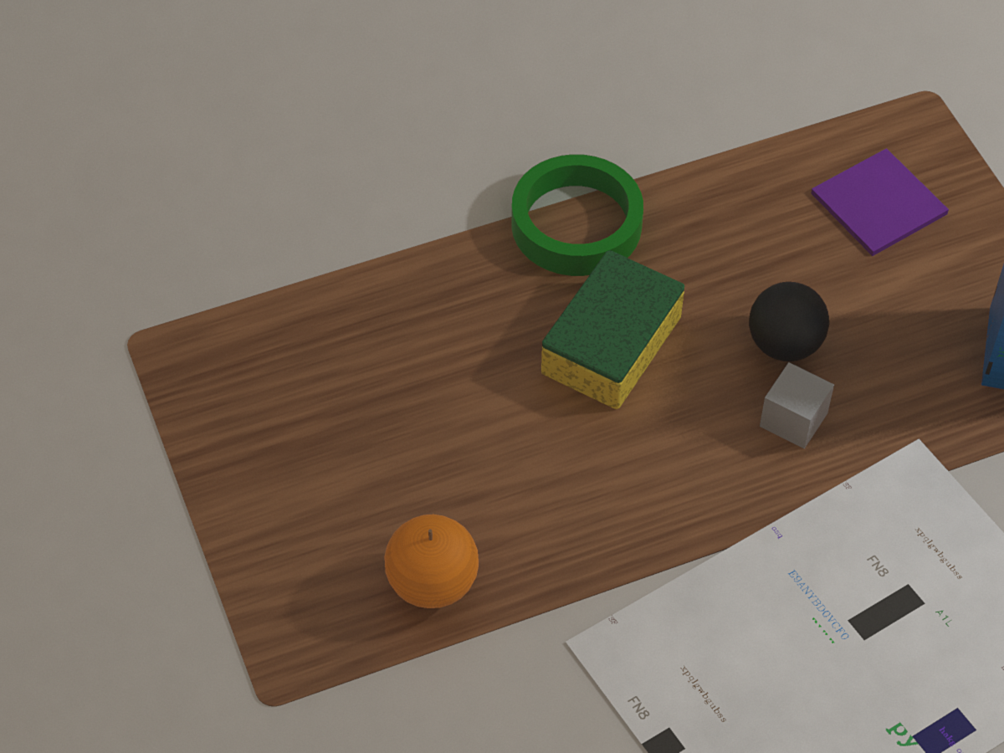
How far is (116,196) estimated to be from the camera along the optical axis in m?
1.638

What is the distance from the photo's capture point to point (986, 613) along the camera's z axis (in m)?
1.432

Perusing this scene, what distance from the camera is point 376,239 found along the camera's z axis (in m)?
1.615

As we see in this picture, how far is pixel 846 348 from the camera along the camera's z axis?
155.7cm

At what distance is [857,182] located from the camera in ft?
5.381

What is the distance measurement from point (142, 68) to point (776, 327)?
55.9 cm

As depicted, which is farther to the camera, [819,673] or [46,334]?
[46,334]

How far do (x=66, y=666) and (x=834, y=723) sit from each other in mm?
498

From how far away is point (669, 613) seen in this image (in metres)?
1.431

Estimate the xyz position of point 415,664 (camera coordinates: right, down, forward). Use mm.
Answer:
(-56, 188, 1410)

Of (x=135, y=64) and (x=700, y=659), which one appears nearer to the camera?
(x=700, y=659)

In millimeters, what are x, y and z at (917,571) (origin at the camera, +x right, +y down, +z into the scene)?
(279, 131, 1450)

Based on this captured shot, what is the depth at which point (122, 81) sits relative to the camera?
1.706 m

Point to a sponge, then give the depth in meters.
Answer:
(612,329), 1.518 meters

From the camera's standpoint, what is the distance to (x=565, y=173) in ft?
5.351

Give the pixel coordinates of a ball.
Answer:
(789,321)

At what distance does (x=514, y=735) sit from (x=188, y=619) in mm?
230

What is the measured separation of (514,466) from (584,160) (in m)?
0.265

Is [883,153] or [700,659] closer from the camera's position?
[700,659]
